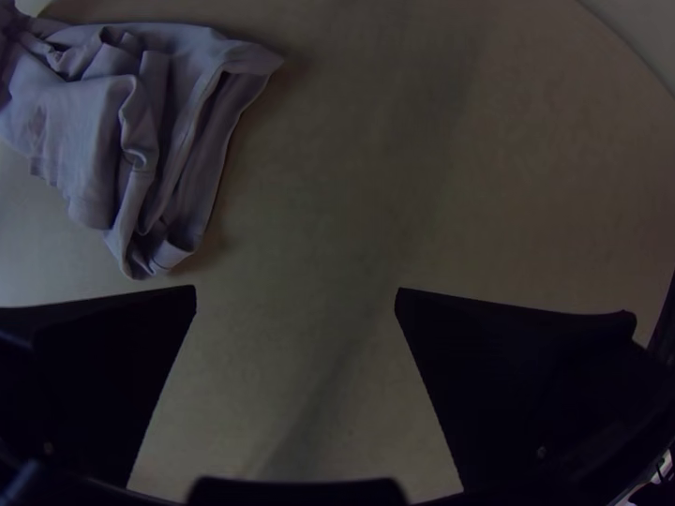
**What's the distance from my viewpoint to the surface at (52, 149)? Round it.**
Approximately 16 cm.

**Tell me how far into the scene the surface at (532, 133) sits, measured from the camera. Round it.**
Around 20 cm.

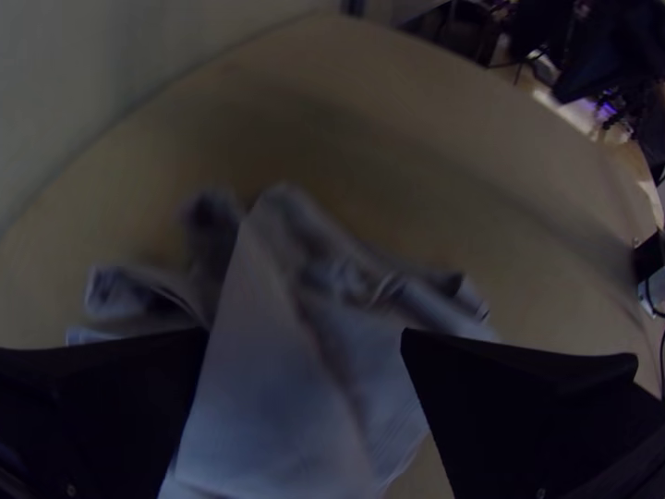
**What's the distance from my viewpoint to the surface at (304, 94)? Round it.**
Approximately 34 cm.

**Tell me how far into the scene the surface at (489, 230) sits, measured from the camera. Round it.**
Around 27 cm.

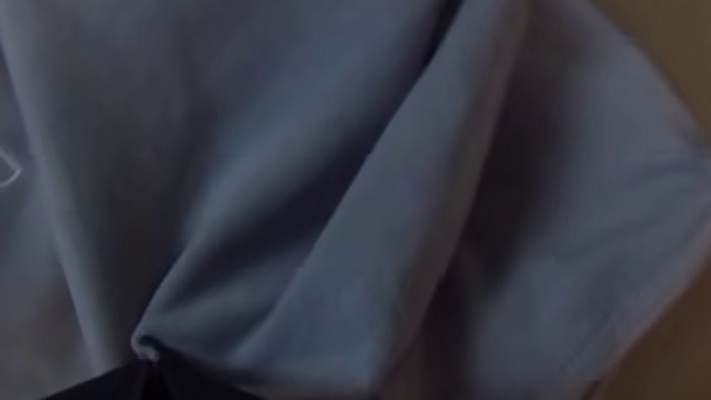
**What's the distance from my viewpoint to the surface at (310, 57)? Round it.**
Approximately 12 cm.

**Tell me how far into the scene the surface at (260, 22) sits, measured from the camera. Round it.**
Around 12 cm.

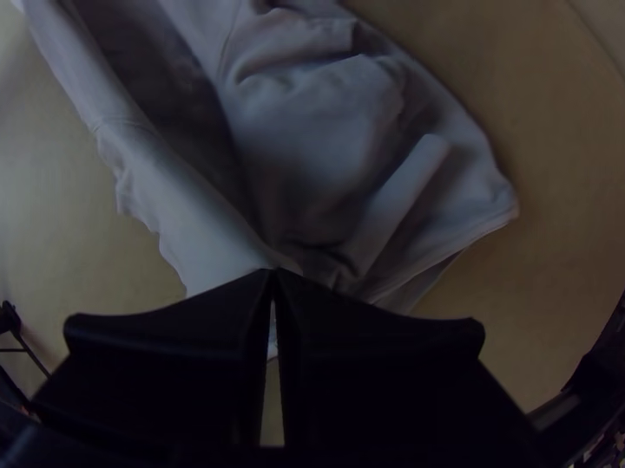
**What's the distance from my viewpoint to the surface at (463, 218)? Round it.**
Approximately 17 cm.

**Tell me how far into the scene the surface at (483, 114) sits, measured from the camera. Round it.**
Around 18 cm.

